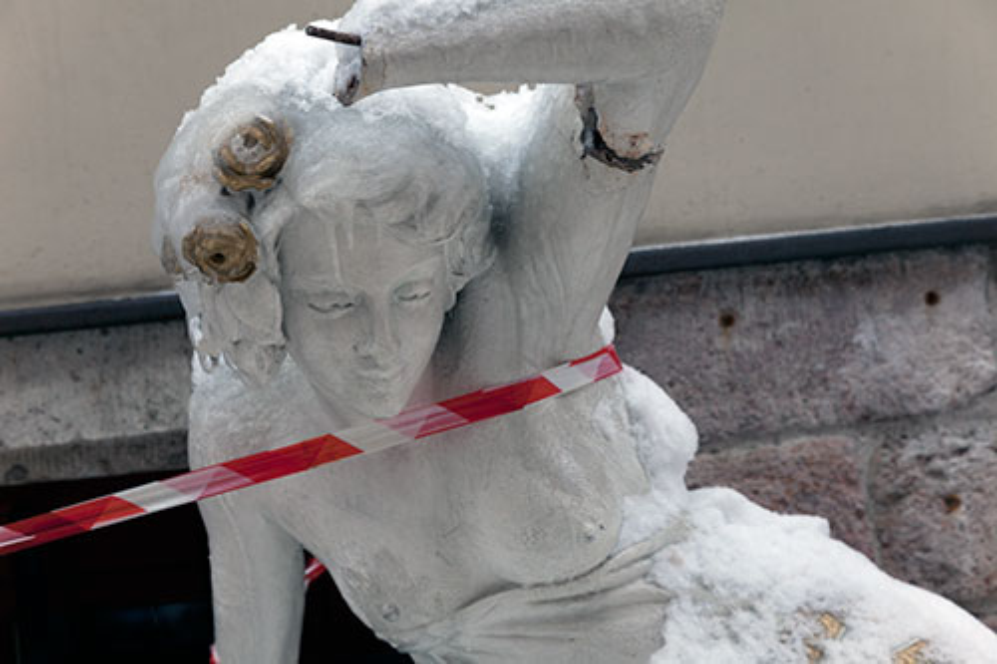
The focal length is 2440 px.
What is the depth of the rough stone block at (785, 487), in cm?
511.1
